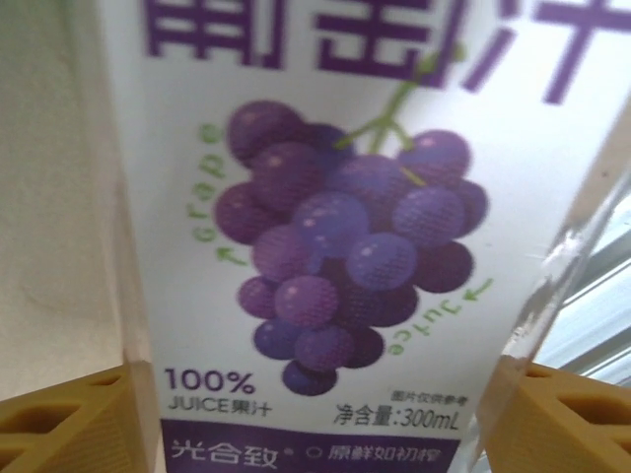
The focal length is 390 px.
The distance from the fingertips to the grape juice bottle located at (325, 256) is five centimetres.
